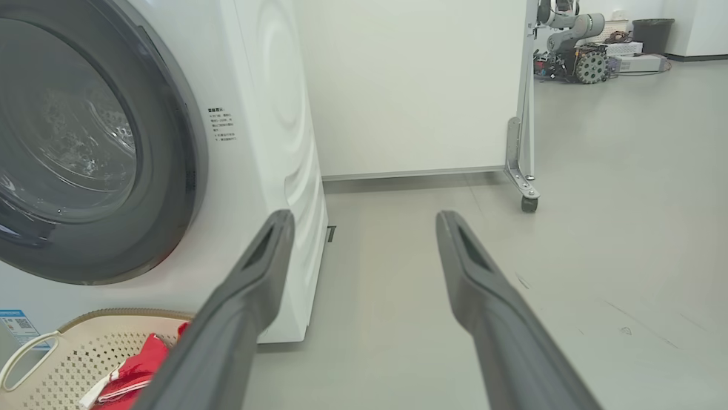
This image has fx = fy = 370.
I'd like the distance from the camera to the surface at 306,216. 30.2 in
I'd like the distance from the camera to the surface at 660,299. 27.4 in
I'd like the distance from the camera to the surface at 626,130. 59.3 in
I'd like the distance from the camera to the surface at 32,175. 21.5 in
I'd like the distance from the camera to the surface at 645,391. 21.3 in
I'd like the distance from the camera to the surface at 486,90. 38.9 in
